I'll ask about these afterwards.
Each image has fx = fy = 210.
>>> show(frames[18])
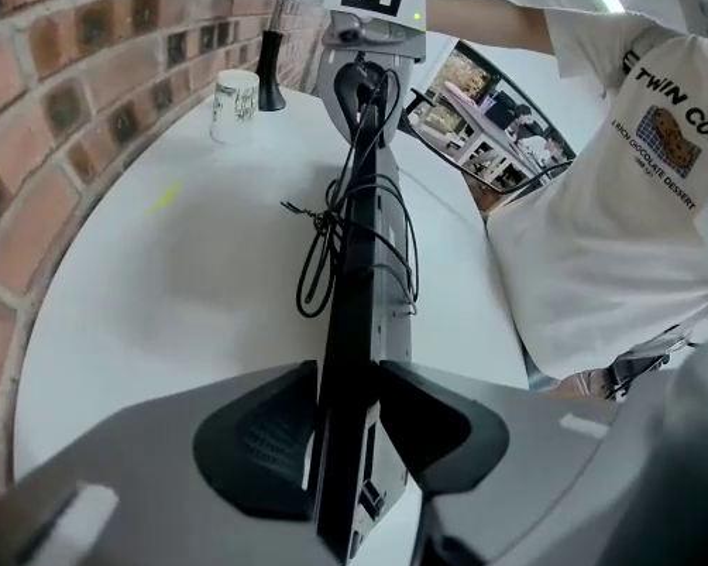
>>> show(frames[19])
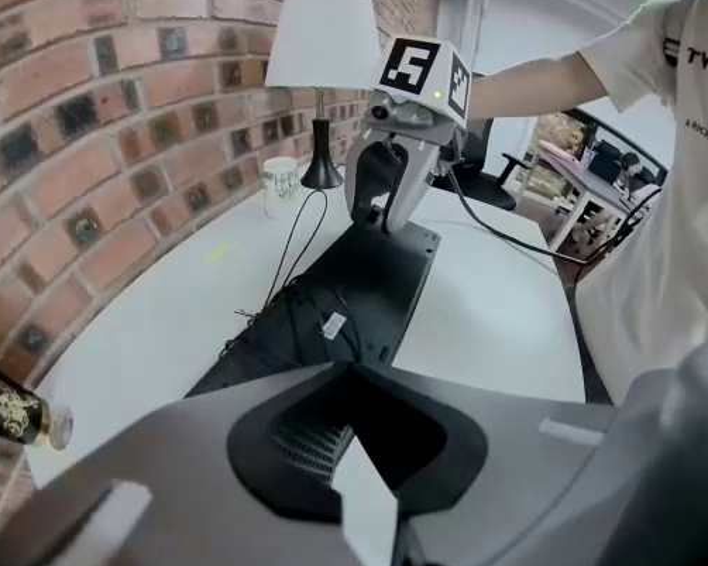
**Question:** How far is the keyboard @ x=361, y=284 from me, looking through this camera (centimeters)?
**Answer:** about 23.2 cm

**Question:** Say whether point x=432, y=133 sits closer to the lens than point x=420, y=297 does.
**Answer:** yes

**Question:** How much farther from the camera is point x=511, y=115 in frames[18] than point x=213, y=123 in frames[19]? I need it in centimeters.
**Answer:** 131.8 cm

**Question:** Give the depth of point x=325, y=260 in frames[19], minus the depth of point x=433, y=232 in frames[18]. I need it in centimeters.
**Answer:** -7.9 cm

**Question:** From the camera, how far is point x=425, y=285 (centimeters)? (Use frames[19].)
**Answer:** about 26.6 cm

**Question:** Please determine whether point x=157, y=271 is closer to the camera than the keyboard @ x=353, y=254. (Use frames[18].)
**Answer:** no

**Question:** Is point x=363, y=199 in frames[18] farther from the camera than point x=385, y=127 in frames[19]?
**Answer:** no

